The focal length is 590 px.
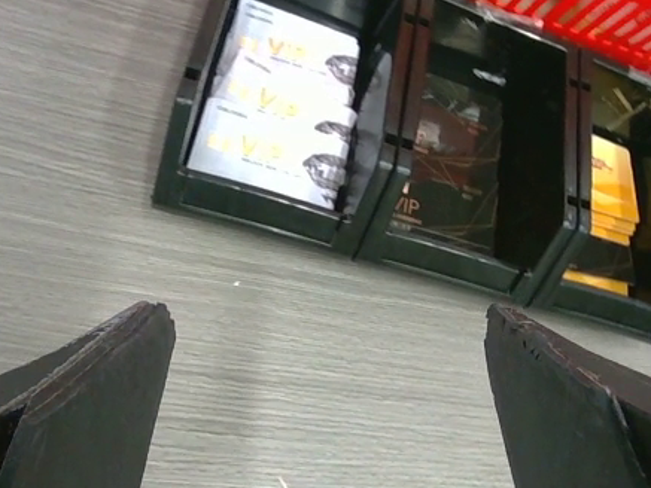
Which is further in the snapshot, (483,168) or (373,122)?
(483,168)

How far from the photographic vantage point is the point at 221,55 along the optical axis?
14.48 inches

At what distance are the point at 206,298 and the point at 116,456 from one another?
0.236 meters

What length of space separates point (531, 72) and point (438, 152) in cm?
8.7

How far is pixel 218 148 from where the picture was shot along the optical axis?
13.56 inches

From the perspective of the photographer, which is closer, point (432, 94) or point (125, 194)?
point (125, 194)

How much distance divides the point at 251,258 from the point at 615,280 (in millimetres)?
275

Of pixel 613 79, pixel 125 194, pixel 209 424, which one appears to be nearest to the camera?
pixel 209 424

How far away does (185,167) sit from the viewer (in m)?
0.316

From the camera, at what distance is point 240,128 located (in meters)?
0.353

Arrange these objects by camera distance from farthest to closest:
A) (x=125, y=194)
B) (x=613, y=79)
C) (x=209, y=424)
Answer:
(x=613, y=79) → (x=125, y=194) → (x=209, y=424)

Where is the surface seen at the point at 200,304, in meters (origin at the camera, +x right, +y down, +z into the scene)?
(-0.073, 0.035, 0.343)

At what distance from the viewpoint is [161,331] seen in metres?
0.139

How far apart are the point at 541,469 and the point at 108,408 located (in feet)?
0.264

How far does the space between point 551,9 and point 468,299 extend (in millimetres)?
207

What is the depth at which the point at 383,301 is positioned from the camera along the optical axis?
0.377m

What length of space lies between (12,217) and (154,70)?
127mm

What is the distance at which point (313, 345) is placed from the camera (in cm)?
35.5

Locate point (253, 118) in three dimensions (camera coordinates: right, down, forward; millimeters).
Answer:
(-43, -77, 358)

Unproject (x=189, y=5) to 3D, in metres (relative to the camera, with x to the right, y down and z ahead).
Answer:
(-0.093, -0.164, 0.401)

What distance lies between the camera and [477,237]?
403 millimetres

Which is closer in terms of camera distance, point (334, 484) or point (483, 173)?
point (334, 484)

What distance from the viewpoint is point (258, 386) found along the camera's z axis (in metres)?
0.338
